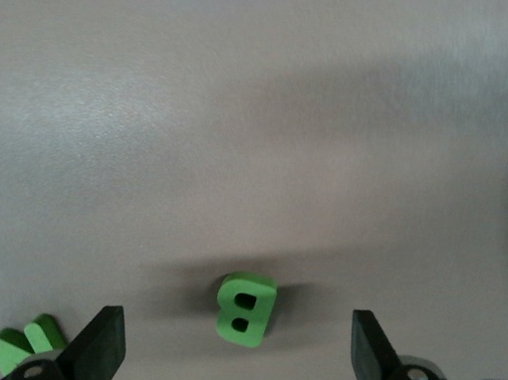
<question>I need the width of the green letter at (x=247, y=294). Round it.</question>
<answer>1 inch</answer>
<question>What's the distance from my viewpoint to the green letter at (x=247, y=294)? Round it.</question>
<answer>7 inches</answer>
